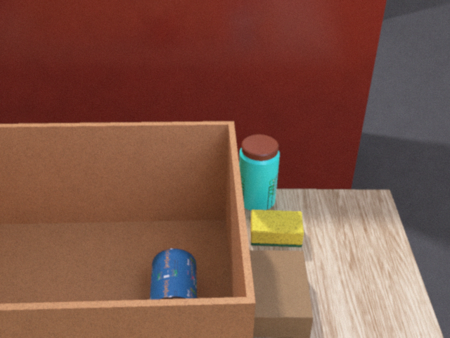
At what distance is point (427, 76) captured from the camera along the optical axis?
9.844ft

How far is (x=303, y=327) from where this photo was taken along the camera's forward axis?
92.6 centimetres

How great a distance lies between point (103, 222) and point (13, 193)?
6.77 inches

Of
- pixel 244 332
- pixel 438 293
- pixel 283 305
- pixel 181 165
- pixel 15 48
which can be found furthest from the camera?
pixel 438 293

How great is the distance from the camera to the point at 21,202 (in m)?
1.103

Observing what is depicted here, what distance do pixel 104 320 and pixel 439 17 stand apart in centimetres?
338.4

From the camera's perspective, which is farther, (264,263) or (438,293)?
(438,293)

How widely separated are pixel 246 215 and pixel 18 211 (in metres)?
0.428

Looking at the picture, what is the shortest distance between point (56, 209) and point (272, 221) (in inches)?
15.77

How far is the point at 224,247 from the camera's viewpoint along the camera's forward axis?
43.13 inches

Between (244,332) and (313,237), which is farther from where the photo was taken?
(313,237)

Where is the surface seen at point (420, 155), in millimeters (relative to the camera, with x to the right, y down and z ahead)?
(798, -53, 2453)

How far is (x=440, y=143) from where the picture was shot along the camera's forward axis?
252.9 cm

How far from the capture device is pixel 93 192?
109.8 centimetres

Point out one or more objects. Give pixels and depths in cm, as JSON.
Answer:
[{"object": "jar", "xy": [259, 171], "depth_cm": 111.4}, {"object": "sponge", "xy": [276, 228], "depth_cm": 109.0}]

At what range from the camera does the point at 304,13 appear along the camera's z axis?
4.380 ft

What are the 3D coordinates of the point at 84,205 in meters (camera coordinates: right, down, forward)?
(-0.261, 0.068, 1.116)

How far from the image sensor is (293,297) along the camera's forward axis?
3.097 feet
